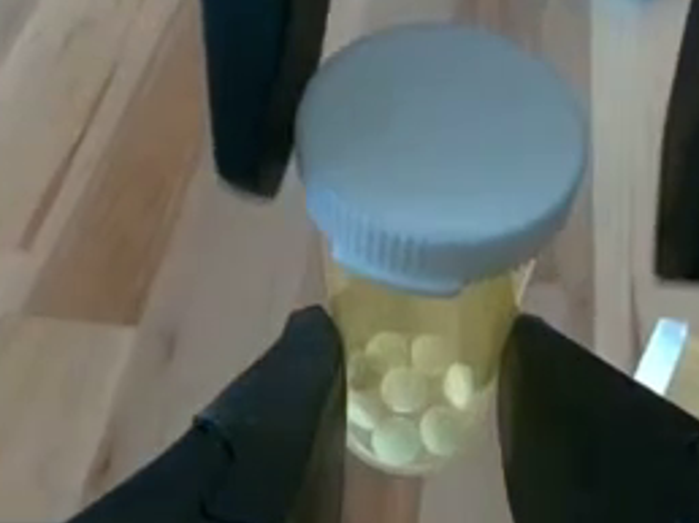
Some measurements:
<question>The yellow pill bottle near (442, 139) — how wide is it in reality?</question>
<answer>2.3 centimetres</answer>
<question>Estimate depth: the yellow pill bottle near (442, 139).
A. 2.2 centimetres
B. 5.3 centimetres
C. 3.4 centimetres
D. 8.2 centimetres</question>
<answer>D</answer>
